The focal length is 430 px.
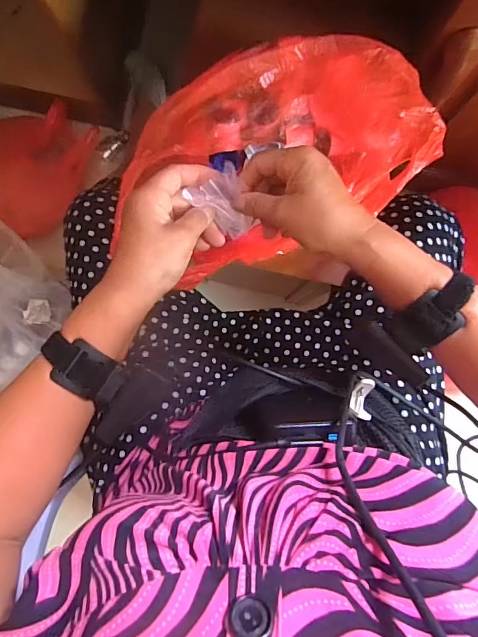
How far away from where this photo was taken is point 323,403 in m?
0.377

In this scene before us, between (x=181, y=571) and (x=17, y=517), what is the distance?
6.33 inches

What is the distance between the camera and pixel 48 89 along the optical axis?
33.57 inches

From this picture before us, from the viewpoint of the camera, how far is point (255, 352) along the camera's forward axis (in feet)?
1.805

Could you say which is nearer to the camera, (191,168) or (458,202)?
(191,168)

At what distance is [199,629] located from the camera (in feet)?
0.640

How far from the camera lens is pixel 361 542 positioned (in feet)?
0.735

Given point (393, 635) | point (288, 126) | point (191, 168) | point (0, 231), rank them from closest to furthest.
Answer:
point (393, 635), point (191, 168), point (288, 126), point (0, 231)

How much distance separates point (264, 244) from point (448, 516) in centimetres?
33.8

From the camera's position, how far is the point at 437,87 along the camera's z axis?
0.507 meters

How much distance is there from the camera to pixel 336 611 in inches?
7.99

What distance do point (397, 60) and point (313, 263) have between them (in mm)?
223

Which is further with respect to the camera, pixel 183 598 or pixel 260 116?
pixel 260 116

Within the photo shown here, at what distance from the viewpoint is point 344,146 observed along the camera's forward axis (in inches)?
18.70

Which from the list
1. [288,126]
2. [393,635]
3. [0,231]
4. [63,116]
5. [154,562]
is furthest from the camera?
[63,116]

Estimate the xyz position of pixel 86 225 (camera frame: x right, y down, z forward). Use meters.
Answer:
(-0.180, -0.111, 0.511)

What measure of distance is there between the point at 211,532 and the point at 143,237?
0.221 m

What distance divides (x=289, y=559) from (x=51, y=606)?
12.4 cm

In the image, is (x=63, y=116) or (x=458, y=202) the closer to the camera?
(x=458, y=202)

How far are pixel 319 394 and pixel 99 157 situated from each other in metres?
0.758

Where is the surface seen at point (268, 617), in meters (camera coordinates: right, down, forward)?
(0.013, 0.136, 0.197)

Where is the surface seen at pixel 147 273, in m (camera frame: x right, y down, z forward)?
(-0.073, -0.036, 0.345)

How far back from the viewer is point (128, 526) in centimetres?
23.8
